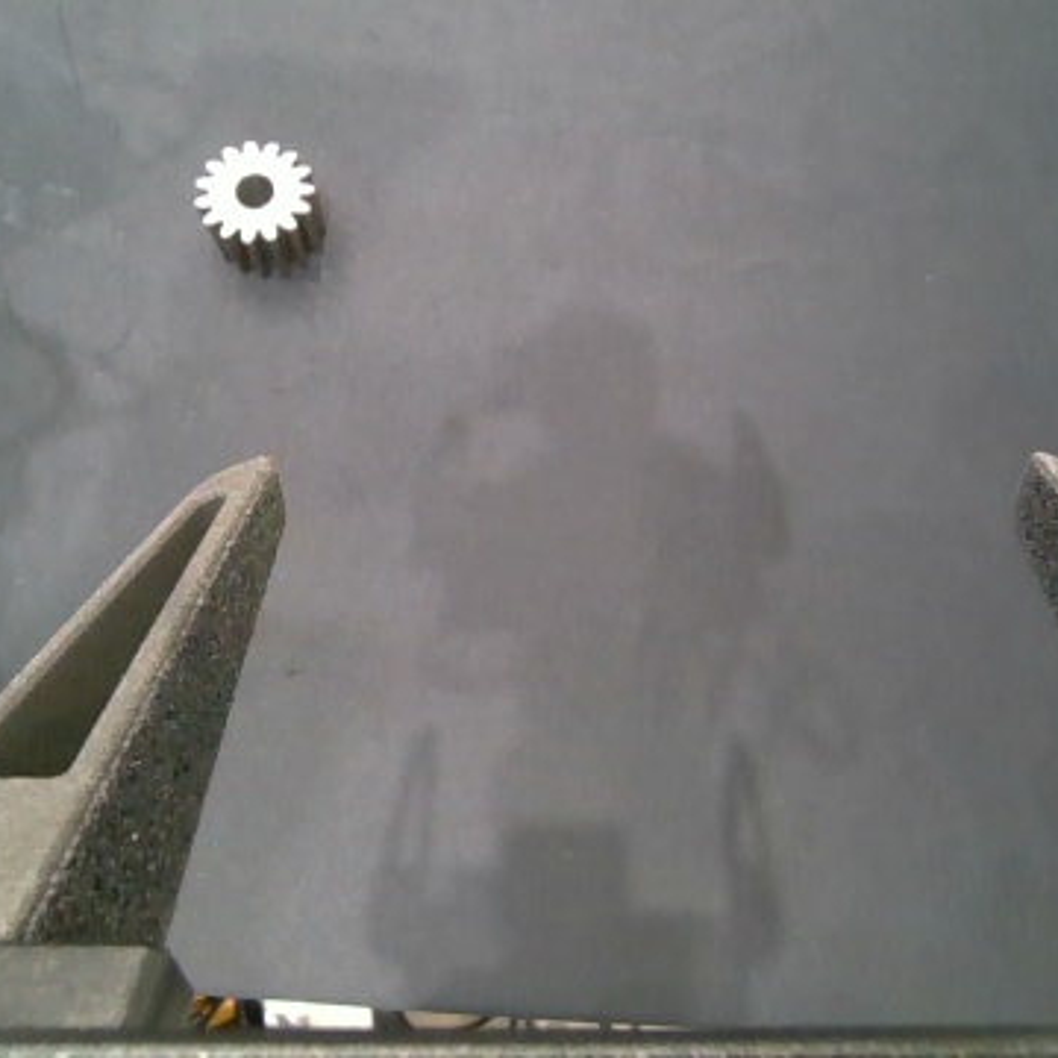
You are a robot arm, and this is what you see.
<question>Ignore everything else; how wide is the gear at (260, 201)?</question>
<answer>4.0 cm</answer>
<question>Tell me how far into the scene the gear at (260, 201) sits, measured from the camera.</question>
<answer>Estimated at 35.6 cm.</answer>
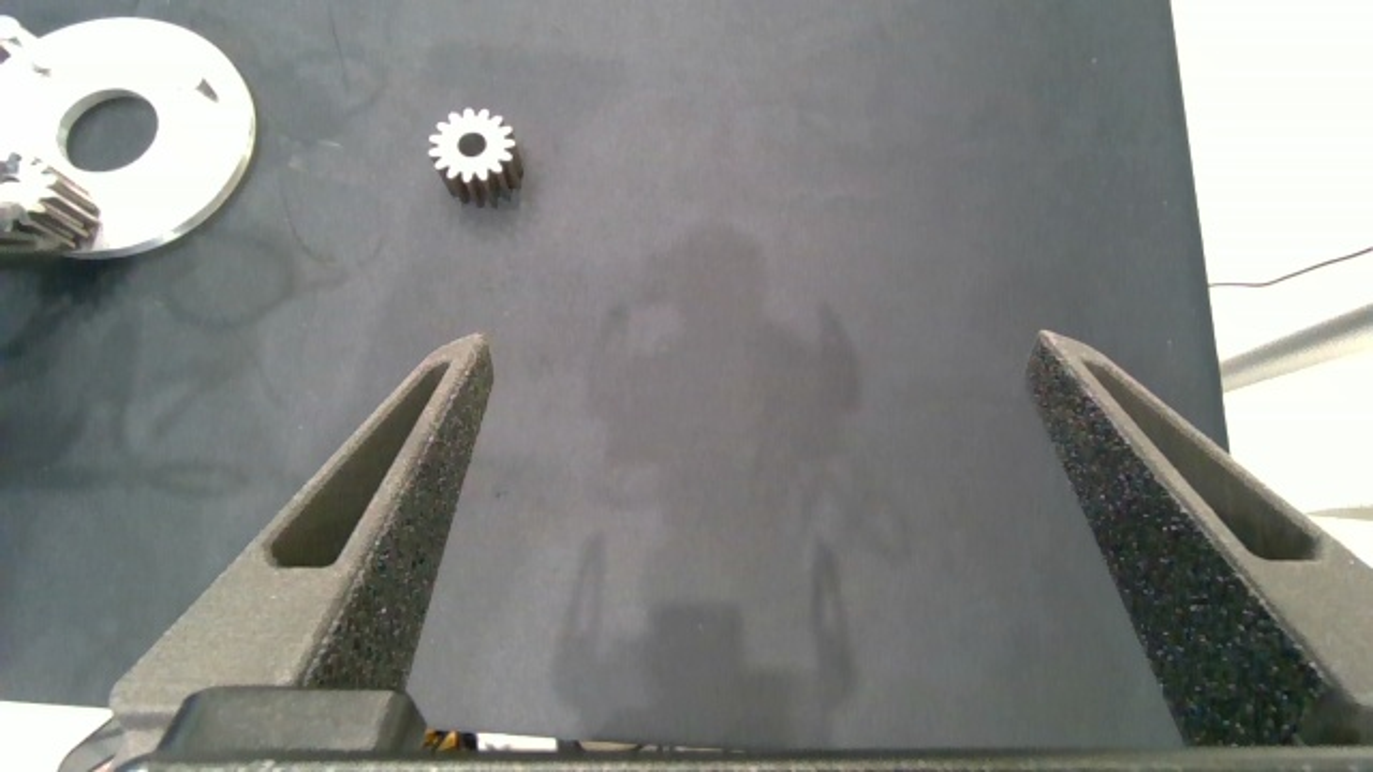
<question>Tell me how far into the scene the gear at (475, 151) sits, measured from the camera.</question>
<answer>Estimated at 35.5 cm.</answer>
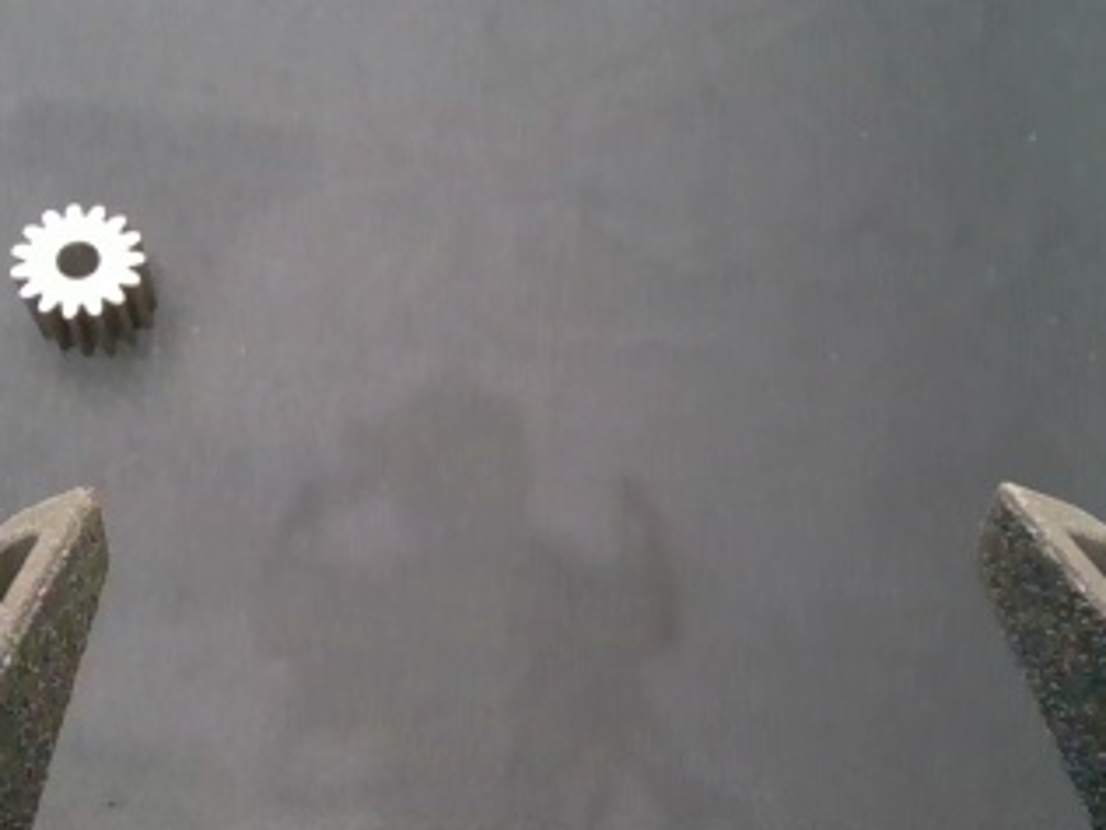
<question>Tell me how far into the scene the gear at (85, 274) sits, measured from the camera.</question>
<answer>Estimated at 37.7 cm.</answer>
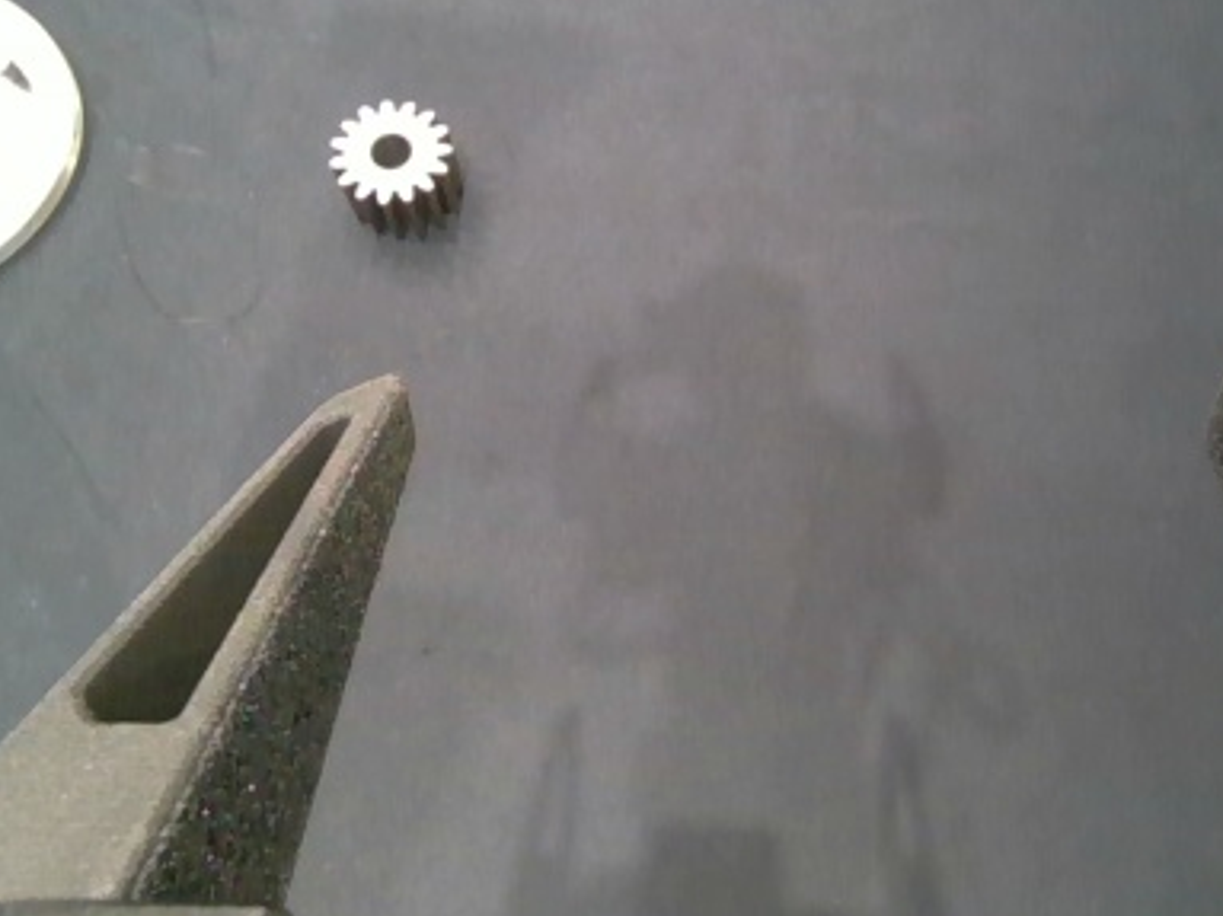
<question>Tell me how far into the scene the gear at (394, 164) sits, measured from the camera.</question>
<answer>Estimated at 37.2 cm.</answer>
